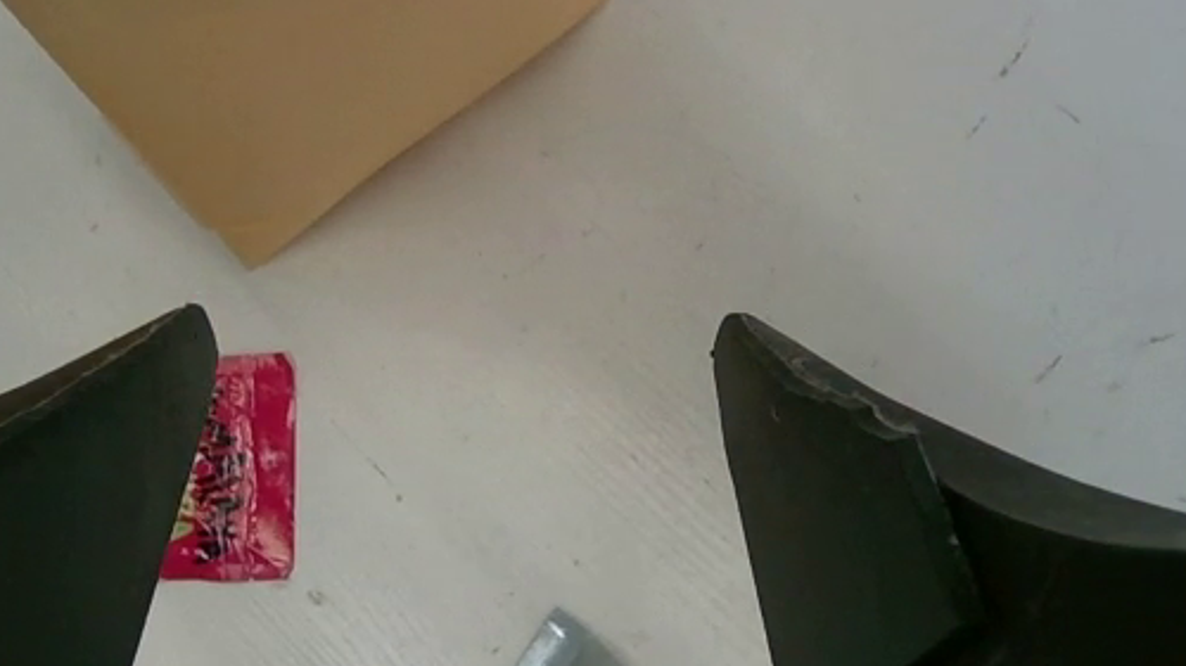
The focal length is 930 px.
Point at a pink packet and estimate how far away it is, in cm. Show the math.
Pixel: (233, 527)
Endpoints: (227, 578), (232, 355)
Apparent span = sqrt((232 - 227)^2 + (578 - 355)^2) = 223 px
Physical span ≈ 8.8 cm
Depth = focal length * physical span / apparent span = 930 * 8.8 / 223 = 36.7 cm
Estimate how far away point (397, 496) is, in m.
0.366
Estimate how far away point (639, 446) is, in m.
0.363
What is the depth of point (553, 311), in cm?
38.4
